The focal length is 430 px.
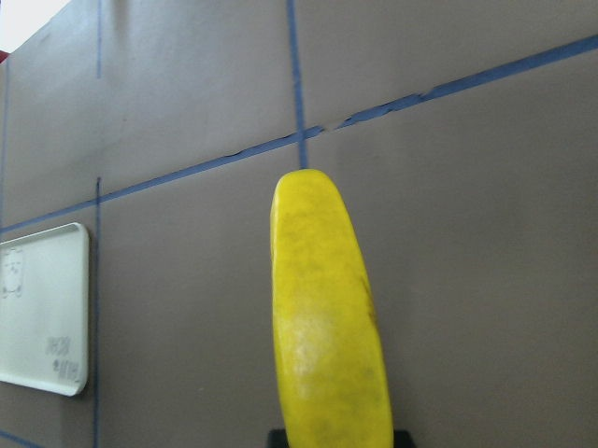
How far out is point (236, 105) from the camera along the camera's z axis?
0.51 meters

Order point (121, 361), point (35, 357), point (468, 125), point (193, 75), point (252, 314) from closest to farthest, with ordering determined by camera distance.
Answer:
point (468, 125), point (252, 314), point (193, 75), point (121, 361), point (35, 357)

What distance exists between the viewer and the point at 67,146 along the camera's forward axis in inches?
29.90

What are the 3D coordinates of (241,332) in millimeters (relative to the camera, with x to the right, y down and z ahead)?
(-64, 120, 469)

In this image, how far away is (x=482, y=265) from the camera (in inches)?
12.84

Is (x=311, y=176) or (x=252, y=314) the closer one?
(x=311, y=176)

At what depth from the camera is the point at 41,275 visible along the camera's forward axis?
2.544 ft

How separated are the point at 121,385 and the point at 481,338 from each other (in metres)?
0.49

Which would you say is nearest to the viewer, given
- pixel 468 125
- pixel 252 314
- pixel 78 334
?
pixel 468 125

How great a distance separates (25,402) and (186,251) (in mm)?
507

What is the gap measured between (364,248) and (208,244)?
0.21 meters

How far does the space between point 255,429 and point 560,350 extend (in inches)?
11.73

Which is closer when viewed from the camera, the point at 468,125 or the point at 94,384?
the point at 468,125

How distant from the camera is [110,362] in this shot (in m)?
0.62

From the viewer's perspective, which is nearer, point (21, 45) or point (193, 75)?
point (193, 75)

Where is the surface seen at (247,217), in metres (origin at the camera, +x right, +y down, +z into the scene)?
(-0.059, -0.005, 0.480)

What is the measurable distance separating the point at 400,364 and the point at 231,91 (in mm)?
357

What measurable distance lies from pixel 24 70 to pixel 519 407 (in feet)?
3.49

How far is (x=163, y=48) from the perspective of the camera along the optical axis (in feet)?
1.99

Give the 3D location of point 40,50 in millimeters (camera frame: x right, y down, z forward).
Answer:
(-526, -349, 872)

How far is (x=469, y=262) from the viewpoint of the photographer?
332 millimetres

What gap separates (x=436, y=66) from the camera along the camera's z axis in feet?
1.19

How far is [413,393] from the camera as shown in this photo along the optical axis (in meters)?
0.35
